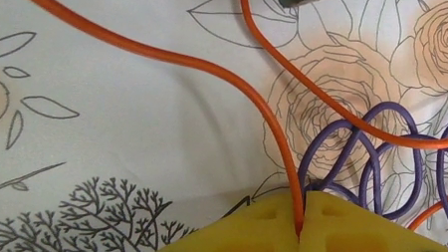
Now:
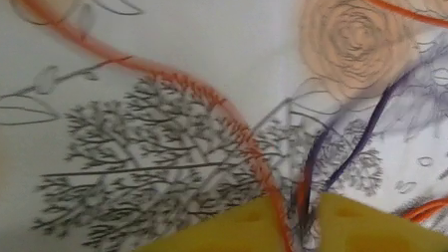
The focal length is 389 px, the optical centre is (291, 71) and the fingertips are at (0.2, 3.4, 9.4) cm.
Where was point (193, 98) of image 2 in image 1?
[136, 203]
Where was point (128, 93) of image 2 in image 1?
[63, 201]
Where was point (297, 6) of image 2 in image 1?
[260, 94]
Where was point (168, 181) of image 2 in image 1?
out of view
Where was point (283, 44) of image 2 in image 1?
[242, 137]
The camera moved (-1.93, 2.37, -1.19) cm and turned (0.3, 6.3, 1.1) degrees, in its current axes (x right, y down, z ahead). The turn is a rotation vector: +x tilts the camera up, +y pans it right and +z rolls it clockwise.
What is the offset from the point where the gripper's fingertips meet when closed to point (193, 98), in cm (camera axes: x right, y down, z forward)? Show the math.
Same point in image 1: (136, 203)
Lens distortion: small
Corrected for the turn = (136, 203) rotated by (-0.3, -6.3, -1.1) degrees = (86, 216)
Shift in y = 216 - 98 = 118 px
Pixels from centre = 216 - 71 = 145 px
Depth = (focal length · move down - pixels from centre · move ahead) / shift = (389 · 2.37 - 145 · (-1.19)) / 118 = (921.93 - (-172.55)) / 118 = 1094.48 / 118 = 9.3 cm
Right of the camera = (x - centre x) · depth / focal length = (193 - 291) · 9.3 / 389 = -2.3 cm
Down from the camera = (y - centre y) · depth / focal length = (98 - 71) · 9.3 / 389 = 0.6 cm
Offset = (right, down, depth) - fingertips = (-2.3, 0.6, 9.3) - (0.2, 3.4, 9.4) = (-2.5, -2.8, -0.1) cm
Between the fingers? no
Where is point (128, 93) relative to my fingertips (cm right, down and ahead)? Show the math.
Same point in image 1: (63, 201)
Lens distortion: small
Corrected for the turn = (63, 201) rotated by (-0.3, -6.3, -1.1) degrees = (4, 218)
Shift in y = 218 - 93 = 125 px
Pixels from centre = 218 - 71 = 147 px
Depth = (focal length · move down - pixels from centre · move ahead) / shift = (389 · 2.37 - 147 · (-1.19)) / 125 = (921.93 - (-174.93)) / 125 = 1096.86 / 125 = 8.8 cm
Right of the camera = (x - centre x) · depth / focal length = (128 - 291) · 8.8 / 389 = -3.7 cm
Down from the camera = (y - centre y) · depth / focal length = (93 - 71) · 8.8 / 389 = 0.5 cm
Offset = (right, down, depth) - fingertips = (-3.7, 0.5, 8.8) - (0.2, 3.4, 9.4) = (-3.9, -2.9, -0.6) cm
Between the fingers? no
